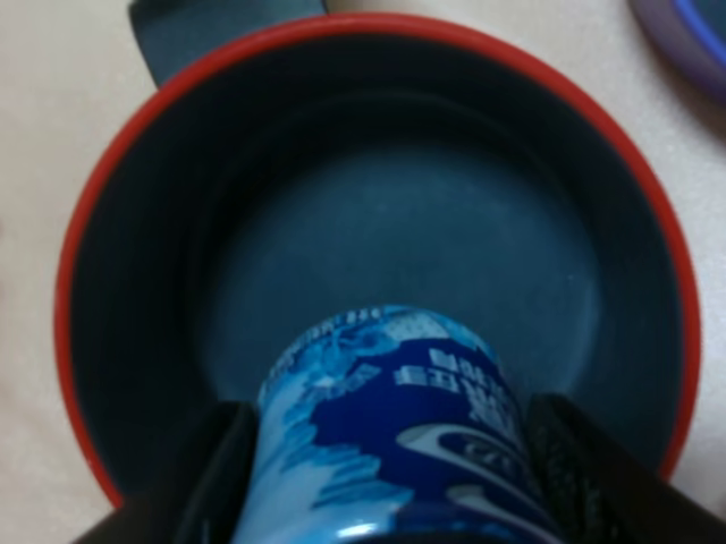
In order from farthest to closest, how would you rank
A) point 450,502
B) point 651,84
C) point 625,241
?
point 651,84, point 625,241, point 450,502

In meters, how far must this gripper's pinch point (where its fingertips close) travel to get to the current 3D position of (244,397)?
0.115

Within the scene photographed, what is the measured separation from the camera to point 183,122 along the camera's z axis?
6.40 inches

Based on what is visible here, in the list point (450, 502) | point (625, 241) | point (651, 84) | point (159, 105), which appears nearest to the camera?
point (450, 502)

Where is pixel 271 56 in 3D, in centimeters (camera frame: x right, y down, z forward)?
(-1.9, -4.8, 15.0)

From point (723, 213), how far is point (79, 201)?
0.178 m

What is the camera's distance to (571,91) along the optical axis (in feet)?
0.461

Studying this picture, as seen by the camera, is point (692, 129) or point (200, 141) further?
point (692, 129)

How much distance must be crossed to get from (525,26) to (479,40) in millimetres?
74

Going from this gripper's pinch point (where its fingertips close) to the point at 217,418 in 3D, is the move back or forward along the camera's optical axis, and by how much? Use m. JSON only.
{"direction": "back", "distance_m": 0.019}

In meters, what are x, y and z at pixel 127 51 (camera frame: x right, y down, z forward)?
(-0.073, -0.071, 0.217)

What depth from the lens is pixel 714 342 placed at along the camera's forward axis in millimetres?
212

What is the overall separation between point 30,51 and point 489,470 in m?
0.206

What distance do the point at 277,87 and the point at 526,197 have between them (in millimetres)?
83

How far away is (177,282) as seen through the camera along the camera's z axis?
0.211 metres

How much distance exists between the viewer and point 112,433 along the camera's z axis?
16.9 cm

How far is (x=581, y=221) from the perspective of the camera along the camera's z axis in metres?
0.203

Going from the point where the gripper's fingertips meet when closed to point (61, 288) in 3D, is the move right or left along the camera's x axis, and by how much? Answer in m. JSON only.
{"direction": "left", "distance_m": 0.072}

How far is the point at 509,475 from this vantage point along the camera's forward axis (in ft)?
0.276

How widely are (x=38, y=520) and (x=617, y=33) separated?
25.0cm

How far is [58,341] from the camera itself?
6.18 inches

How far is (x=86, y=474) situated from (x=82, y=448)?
90 millimetres

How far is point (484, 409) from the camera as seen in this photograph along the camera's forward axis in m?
0.096

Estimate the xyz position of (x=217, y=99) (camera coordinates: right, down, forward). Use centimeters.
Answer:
(-3.4, -4.2, 16.3)

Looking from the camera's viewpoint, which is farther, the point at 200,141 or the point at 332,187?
the point at 332,187

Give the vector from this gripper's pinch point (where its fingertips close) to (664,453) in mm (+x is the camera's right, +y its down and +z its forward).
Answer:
(62, 9, 33)

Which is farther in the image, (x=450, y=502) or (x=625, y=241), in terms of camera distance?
(x=625, y=241)
